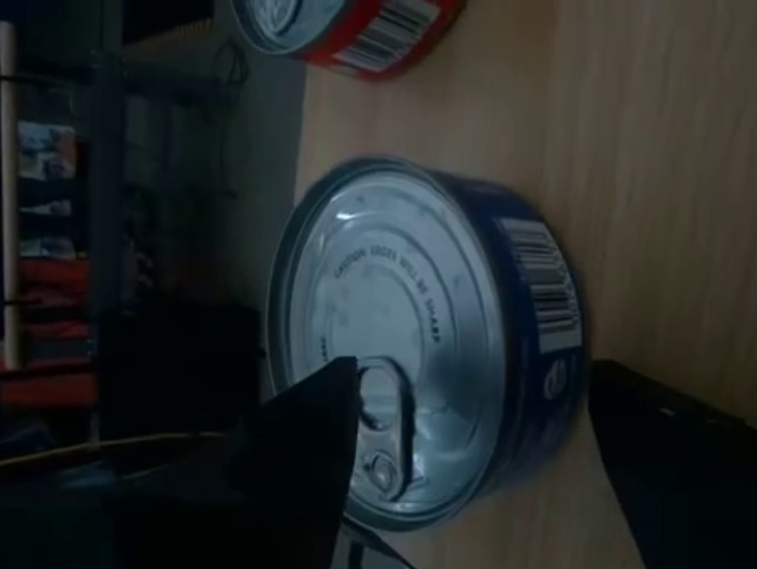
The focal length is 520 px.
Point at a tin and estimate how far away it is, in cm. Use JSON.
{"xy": [359, 37], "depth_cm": 13.7}
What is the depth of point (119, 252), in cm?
208.1
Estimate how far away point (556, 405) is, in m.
0.112
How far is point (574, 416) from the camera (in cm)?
12.1
